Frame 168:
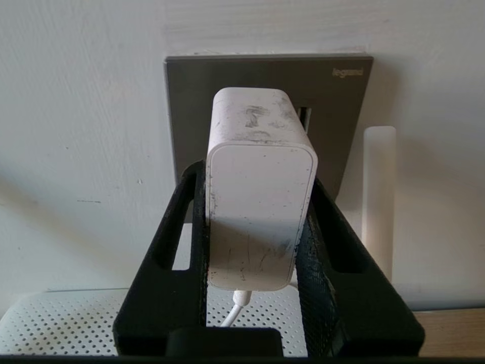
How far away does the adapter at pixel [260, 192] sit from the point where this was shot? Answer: 0.095 m
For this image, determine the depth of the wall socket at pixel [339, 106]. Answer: 0.155 m
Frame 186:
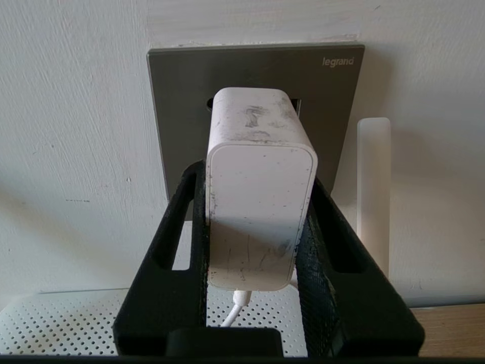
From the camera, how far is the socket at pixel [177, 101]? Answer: 0.143 m
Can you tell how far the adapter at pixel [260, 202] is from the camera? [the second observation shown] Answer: 0.097 m
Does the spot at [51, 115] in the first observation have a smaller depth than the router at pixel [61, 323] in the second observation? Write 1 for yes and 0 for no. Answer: 1
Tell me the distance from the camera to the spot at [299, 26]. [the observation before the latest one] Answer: 0.141 m
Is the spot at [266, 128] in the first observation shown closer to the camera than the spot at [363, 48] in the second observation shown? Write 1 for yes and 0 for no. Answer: 1
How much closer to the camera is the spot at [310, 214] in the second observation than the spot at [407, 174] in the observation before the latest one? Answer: 0.094 m
